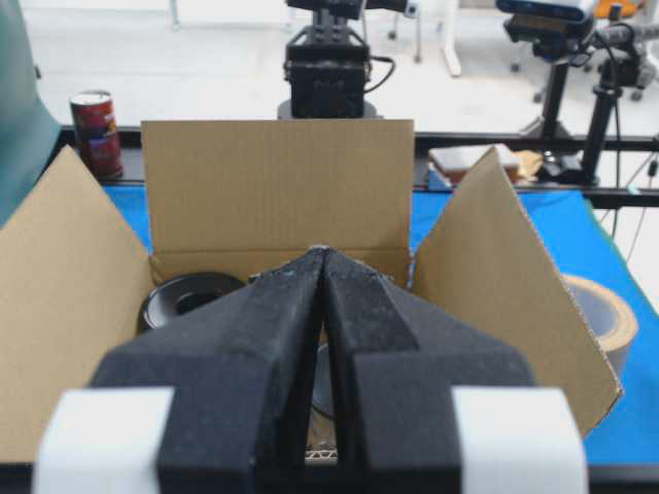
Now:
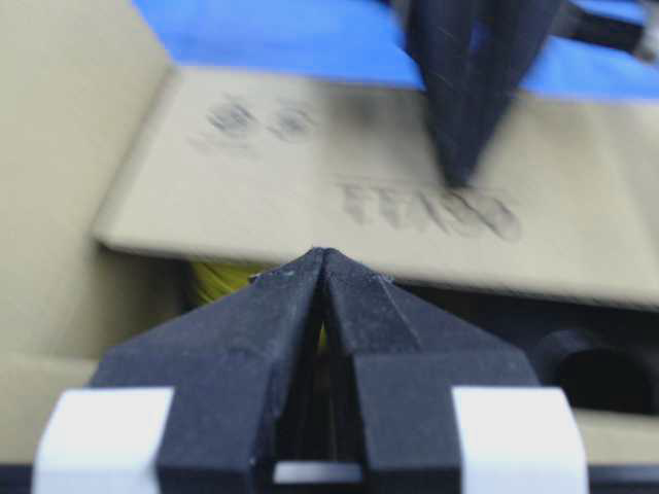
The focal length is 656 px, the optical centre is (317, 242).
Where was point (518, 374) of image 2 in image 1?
on the gripper
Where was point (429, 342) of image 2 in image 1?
on the gripper
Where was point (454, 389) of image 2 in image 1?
on the gripper
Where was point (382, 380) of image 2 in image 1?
on the gripper
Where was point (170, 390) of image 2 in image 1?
on the gripper
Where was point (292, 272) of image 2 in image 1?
on the gripper
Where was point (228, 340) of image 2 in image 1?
on the gripper
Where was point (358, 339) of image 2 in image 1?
on the gripper
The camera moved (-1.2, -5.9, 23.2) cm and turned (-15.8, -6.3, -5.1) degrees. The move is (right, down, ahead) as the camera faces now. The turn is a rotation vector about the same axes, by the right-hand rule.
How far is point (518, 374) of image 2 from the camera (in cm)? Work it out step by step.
Match in image 1: it moves with the camera, so can't triangulate
Depth by eye ≈ 7.3 cm
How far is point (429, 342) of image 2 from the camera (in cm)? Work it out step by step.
Match in image 1: it moves with the camera, so can't triangulate
Depth by eye ≈ 8.5 cm
